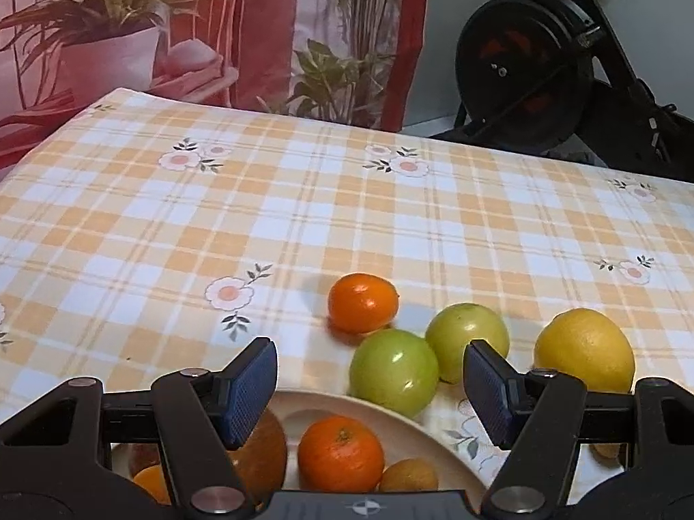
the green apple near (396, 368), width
~4.4 cm
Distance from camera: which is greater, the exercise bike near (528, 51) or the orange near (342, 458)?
the exercise bike
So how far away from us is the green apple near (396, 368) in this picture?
~23.6 cm
